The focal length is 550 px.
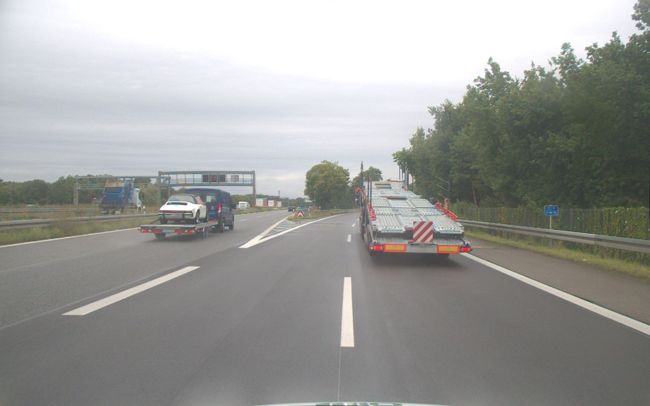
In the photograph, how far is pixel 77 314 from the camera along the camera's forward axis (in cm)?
763

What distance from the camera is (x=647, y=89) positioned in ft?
69.1

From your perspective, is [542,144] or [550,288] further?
[542,144]

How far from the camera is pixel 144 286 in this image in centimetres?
1025

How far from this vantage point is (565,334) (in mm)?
6769

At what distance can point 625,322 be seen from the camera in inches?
295

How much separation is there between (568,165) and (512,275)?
16.9 m

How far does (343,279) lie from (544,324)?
507 centimetres

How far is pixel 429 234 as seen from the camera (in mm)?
13216

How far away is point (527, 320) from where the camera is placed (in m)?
7.62

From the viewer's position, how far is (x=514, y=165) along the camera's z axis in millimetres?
35105

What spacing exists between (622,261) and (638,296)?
6004 mm

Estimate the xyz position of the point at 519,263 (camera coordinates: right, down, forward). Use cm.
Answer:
(534, 172, 1543)

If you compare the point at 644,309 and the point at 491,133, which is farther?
the point at 491,133

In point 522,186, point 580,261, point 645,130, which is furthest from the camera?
point 522,186

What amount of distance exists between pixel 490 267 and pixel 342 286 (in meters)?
5.71

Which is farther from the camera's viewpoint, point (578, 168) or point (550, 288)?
point (578, 168)

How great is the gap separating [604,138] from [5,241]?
23274mm

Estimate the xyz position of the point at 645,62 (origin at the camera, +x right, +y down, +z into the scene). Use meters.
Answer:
(12.50, -5.18, 21.67)

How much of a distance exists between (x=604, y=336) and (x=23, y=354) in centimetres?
655

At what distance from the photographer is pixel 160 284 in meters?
10.6

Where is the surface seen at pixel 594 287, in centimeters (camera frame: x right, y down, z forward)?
(524, 167, 1084)

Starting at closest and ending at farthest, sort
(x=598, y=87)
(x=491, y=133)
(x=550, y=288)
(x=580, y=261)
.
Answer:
(x=550, y=288) → (x=580, y=261) → (x=598, y=87) → (x=491, y=133)
